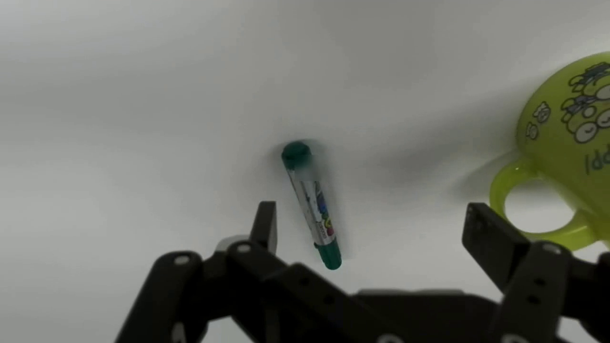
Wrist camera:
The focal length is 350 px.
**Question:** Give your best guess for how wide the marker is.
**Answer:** 1.9 cm

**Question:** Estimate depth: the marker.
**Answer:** 24.9 cm

